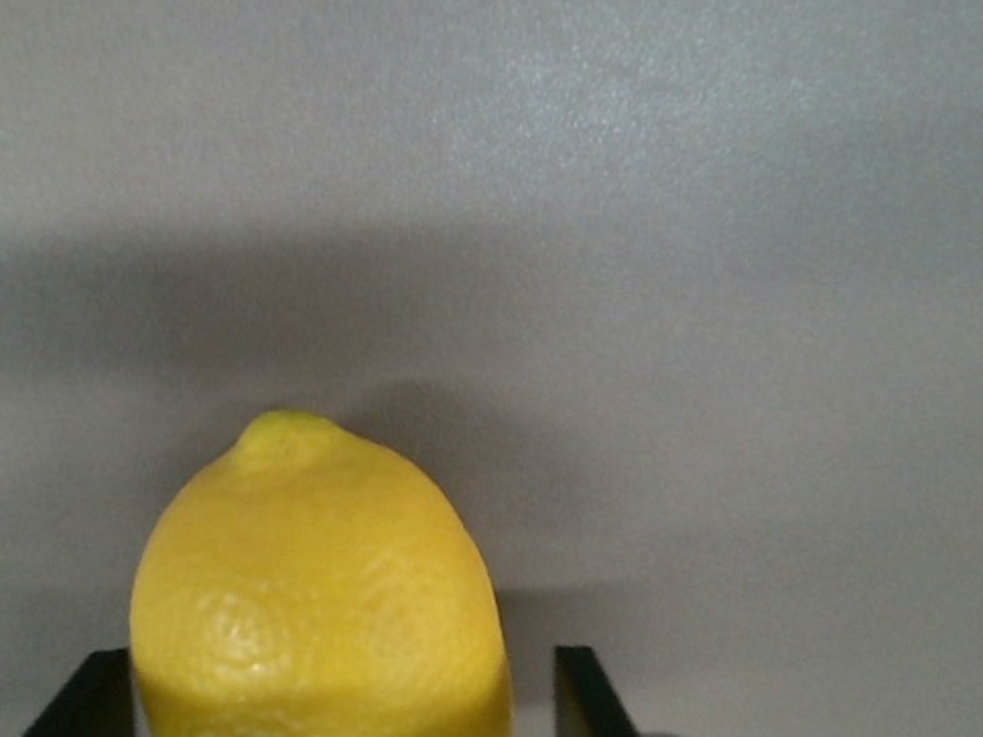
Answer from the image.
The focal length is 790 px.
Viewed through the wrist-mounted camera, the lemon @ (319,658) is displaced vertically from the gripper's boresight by 21mm up.
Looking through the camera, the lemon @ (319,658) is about 122mm away.
